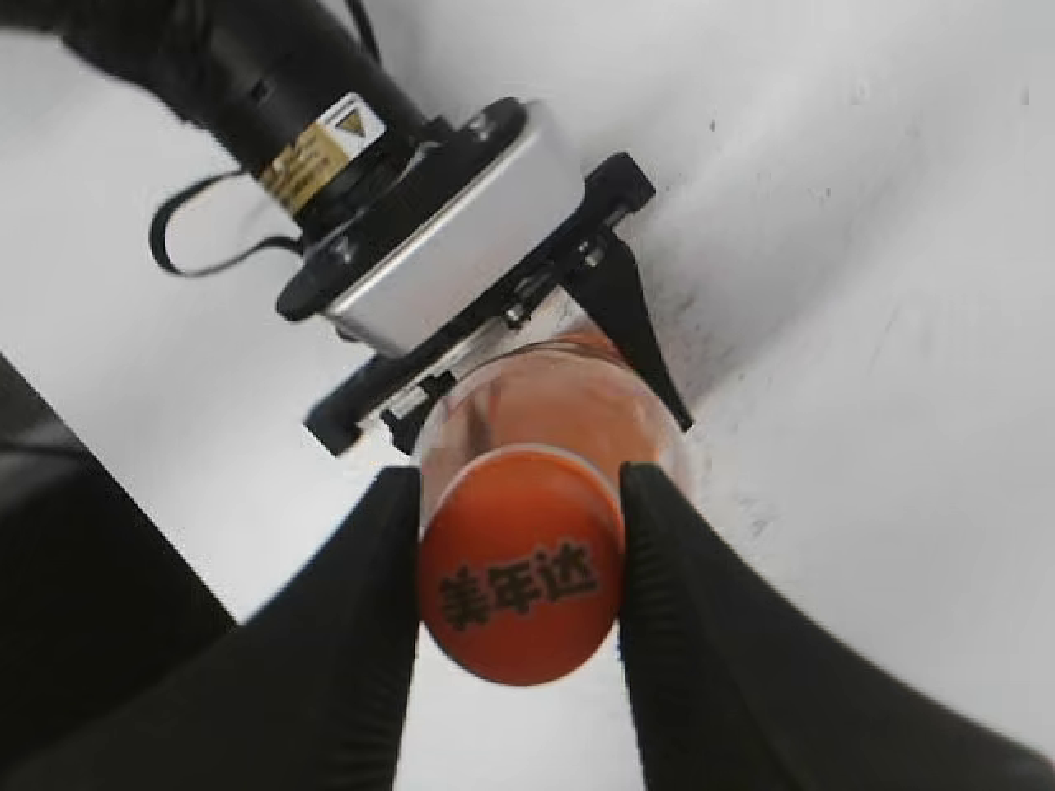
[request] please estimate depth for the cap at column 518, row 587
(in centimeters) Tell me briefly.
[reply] Measured from the camera, the cap at column 518, row 587 is 9.9 centimeters away.
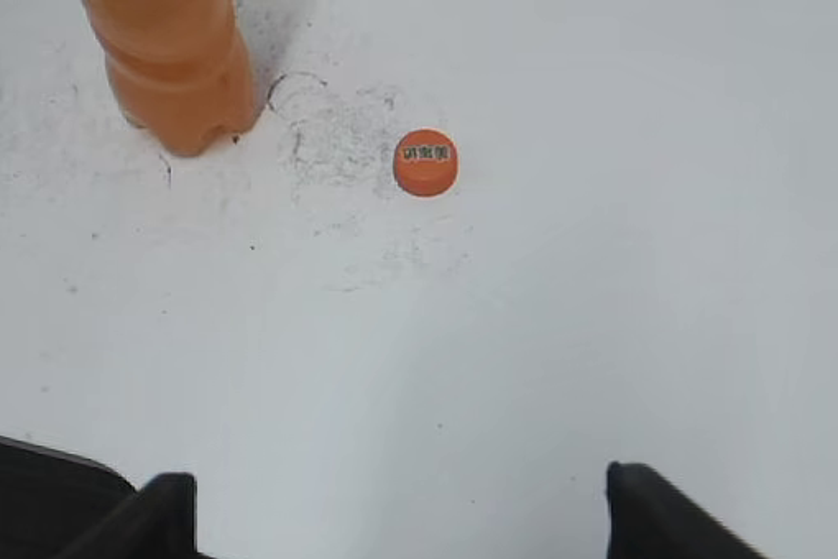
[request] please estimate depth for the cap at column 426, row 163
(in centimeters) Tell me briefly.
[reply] Measured from the camera, the cap at column 426, row 163 is 34.9 centimeters away.
